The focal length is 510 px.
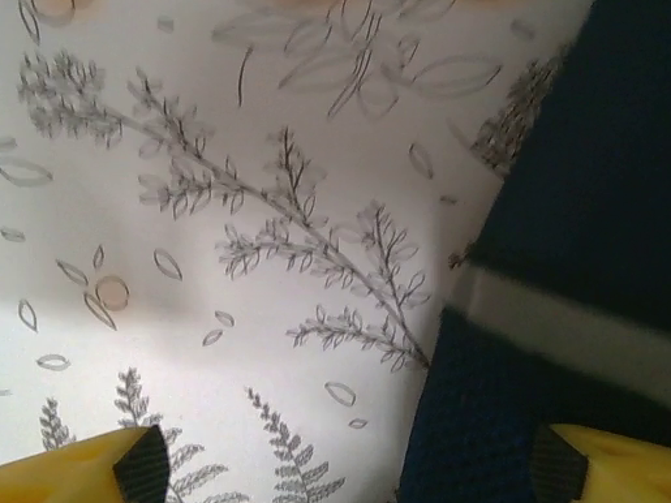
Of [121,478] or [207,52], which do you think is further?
[207,52]

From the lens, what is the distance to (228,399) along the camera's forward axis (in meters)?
0.12

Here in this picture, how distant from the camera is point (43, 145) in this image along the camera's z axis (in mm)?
111

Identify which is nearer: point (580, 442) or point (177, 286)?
point (580, 442)

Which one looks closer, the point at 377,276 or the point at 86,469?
the point at 86,469

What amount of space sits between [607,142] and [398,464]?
0.302ft

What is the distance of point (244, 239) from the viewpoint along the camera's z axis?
118 mm

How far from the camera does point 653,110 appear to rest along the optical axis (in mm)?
107

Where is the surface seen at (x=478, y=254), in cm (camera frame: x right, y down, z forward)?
(3.4, 0.1, 12.1)

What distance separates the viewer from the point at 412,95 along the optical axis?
0.12 m

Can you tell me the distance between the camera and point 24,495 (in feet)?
0.23

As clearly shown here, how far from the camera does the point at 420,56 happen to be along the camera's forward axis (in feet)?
0.38

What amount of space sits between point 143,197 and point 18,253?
31 millimetres

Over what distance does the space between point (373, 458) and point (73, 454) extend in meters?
0.07

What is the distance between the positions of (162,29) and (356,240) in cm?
6.2

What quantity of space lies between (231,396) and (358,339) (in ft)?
0.11

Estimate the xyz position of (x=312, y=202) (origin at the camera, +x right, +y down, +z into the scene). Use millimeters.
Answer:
(-5, -11, 118)

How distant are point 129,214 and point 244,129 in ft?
0.10

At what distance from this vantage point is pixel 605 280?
0.11 metres

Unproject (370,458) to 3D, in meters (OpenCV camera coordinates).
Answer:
(0.009, 0.053, 0.129)

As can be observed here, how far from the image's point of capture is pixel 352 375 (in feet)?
0.41
